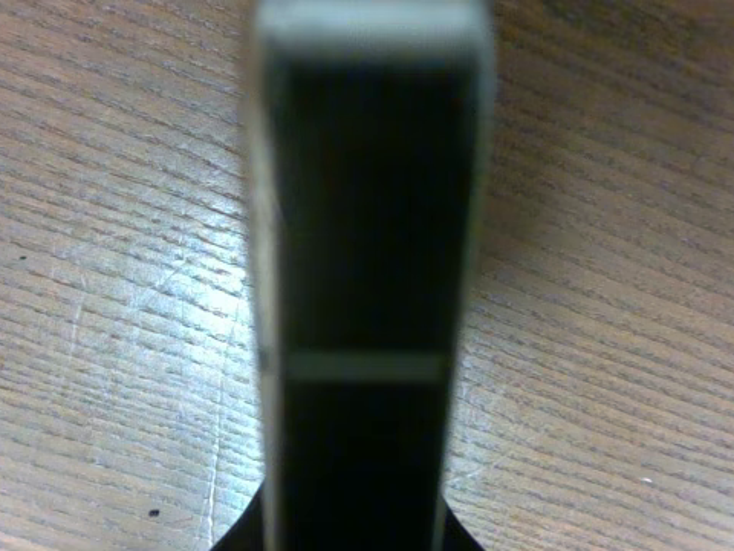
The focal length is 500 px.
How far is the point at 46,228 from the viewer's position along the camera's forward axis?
9.9 centimetres

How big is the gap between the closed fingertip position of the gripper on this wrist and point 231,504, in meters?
0.05

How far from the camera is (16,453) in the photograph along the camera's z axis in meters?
0.12

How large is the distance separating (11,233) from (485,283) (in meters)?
0.10

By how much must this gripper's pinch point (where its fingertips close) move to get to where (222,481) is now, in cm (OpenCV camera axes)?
(-3.2, 1.8, 2.8)

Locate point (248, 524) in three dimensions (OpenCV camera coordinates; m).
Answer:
(-0.015, 0.031, 0.060)

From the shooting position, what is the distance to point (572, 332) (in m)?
0.11

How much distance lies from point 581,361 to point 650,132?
0.05m

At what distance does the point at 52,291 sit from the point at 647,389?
0.13 meters

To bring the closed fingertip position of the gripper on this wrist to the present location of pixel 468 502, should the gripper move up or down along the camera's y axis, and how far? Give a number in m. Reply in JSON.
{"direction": "down", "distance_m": 0.023}

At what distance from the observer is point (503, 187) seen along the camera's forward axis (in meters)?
0.10

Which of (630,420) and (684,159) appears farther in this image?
(630,420)

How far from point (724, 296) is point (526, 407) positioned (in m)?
0.05

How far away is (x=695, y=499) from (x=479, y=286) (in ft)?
0.26

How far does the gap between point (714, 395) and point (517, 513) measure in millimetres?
53

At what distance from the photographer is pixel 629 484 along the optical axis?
0.12 m

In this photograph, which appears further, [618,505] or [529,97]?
[618,505]

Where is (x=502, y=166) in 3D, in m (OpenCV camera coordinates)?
(0.025, -0.020, 0.093)

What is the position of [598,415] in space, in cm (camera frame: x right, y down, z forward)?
(5.2, 3.2, 11.3)

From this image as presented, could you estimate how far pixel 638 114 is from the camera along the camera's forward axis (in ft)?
0.29

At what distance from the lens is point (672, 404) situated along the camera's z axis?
112 millimetres

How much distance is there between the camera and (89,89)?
88mm

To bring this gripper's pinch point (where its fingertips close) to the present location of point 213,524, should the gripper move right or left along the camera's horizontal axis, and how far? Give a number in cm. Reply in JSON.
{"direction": "left", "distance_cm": 3.6}

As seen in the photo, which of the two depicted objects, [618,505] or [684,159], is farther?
[618,505]

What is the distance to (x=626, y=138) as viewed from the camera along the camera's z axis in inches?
3.57
